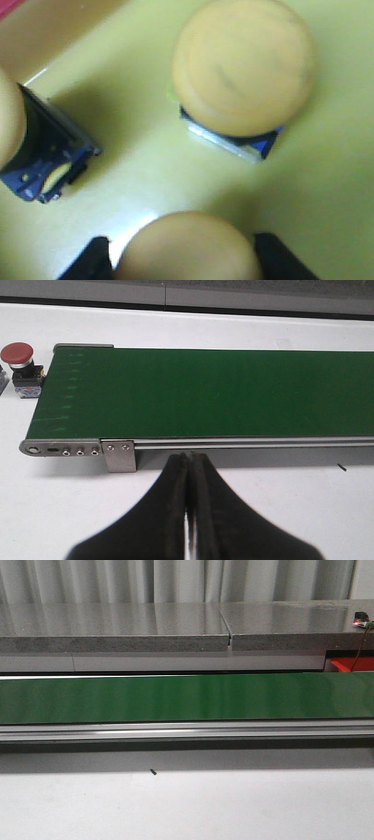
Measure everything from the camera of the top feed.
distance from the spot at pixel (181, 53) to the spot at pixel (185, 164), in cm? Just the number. 7.8
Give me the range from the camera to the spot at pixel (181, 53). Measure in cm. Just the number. 12.1
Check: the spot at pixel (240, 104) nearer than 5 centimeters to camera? No.
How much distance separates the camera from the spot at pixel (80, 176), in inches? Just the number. 7.6
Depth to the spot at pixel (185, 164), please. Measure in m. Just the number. 0.192
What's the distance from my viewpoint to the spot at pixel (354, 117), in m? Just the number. 0.189
